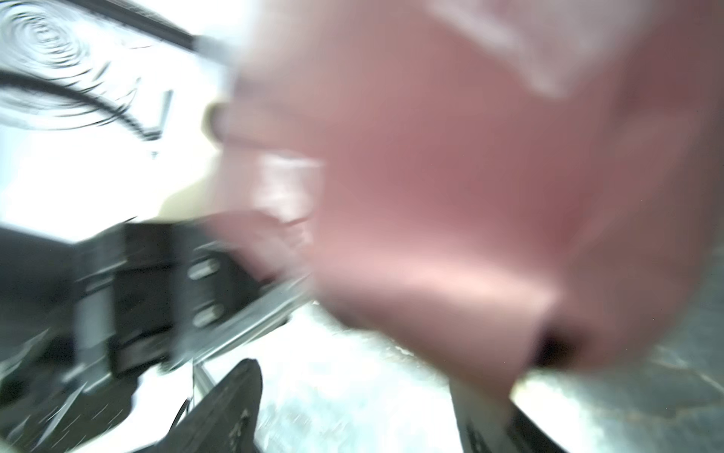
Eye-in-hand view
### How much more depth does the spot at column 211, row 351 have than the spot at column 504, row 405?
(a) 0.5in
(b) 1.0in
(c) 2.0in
(c)

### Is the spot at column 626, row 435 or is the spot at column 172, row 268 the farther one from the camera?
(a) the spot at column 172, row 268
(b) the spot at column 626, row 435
(a)

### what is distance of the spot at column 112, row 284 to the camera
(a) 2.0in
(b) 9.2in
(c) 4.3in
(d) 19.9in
(c)

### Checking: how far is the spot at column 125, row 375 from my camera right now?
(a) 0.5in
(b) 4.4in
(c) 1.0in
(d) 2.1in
(b)

